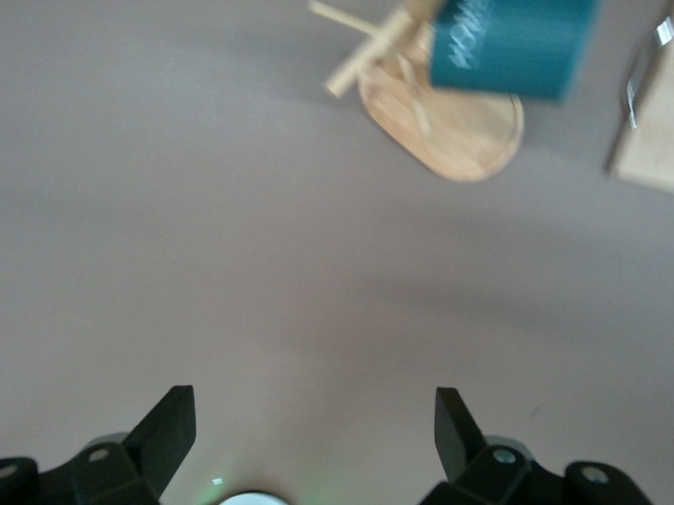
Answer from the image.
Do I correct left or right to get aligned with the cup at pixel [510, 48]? Right
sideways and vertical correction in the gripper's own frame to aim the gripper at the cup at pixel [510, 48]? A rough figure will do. Right by 5 in; up by 8 in
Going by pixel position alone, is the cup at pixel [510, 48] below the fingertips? No
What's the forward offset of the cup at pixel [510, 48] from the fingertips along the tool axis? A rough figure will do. 5 in
